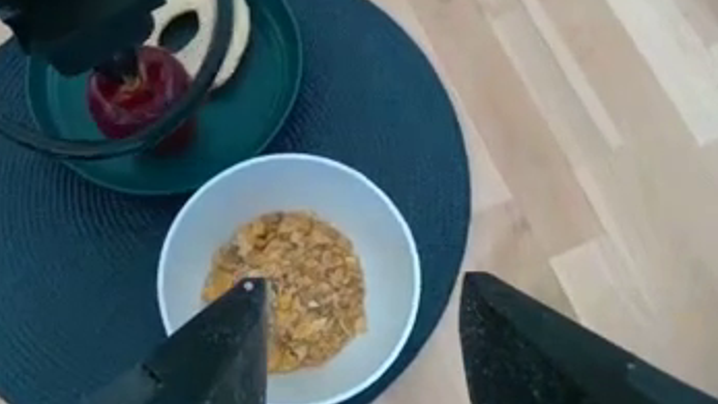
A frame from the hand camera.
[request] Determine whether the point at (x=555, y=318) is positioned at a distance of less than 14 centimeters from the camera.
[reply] yep
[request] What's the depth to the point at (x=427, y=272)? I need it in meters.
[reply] ~0.464 meters
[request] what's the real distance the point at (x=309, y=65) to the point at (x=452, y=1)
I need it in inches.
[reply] ~4.9 inches
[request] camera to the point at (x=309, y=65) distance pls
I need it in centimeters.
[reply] ~50.7 centimeters
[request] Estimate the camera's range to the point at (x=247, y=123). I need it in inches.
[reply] ~18.9 inches
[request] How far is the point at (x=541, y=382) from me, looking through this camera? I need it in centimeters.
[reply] ~8.0 centimeters
